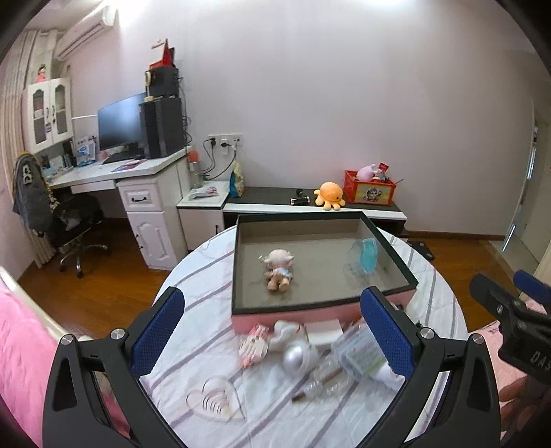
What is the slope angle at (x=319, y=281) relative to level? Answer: Roughly 0°
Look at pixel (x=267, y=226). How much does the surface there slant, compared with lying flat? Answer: Roughly 79°
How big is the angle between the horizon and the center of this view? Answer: Roughly 32°
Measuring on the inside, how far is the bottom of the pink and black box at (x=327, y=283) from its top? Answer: Roughly 1.9 inches
